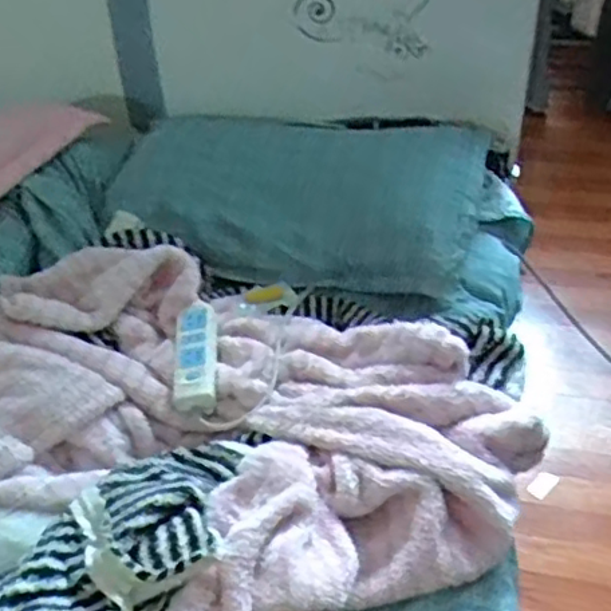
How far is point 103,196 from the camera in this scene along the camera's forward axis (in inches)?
49.16

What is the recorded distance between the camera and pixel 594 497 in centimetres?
151.1

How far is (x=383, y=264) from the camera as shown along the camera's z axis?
3.736 ft

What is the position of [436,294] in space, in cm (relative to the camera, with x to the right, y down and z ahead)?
(18.9, -1.7, 112.7)

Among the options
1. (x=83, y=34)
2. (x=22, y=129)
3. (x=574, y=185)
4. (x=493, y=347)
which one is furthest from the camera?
(x=574, y=185)

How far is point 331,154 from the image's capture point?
3.988ft

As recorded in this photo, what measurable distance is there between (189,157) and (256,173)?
0.108m

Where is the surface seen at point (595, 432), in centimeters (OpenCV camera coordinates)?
(58.7, 25.6, 158.8)

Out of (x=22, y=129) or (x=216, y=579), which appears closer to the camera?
(x=216, y=579)

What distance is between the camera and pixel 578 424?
5.259 ft

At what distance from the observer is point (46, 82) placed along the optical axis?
150.8cm

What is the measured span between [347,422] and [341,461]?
0.048 metres

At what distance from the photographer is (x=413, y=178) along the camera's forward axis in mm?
1161

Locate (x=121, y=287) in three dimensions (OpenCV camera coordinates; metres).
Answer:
(-0.247, -0.024, 1.033)

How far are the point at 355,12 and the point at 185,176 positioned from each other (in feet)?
1.277

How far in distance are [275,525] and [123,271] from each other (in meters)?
0.426

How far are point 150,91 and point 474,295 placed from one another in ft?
2.435

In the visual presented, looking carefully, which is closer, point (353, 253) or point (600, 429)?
point (353, 253)

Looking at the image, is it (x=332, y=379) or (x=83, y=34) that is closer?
(x=332, y=379)

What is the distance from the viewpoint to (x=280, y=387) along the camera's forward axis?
3.218 ft

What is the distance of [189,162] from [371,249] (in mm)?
316

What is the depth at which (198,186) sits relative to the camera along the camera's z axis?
119.0 centimetres

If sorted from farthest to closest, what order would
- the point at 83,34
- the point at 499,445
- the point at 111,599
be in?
1. the point at 83,34
2. the point at 499,445
3. the point at 111,599
